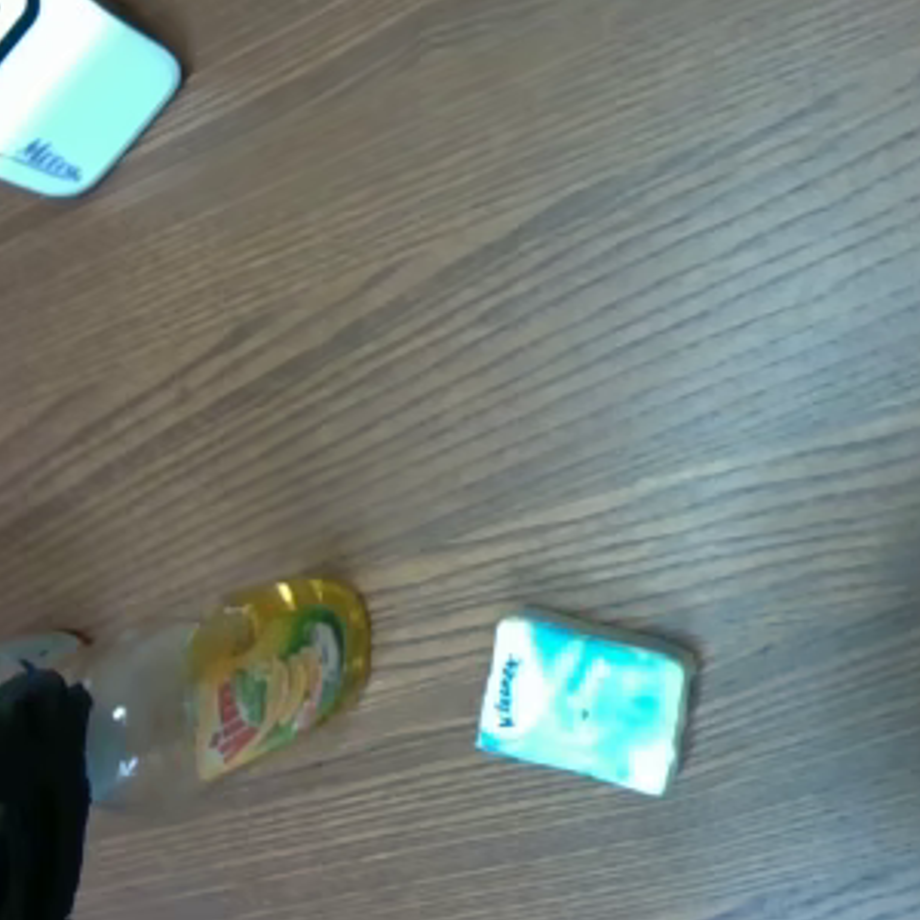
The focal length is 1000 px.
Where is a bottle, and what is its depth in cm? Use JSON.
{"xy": [210, 688], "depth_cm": 32.0}
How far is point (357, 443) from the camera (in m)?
0.43
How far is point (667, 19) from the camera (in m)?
0.40
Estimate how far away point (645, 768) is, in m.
0.36
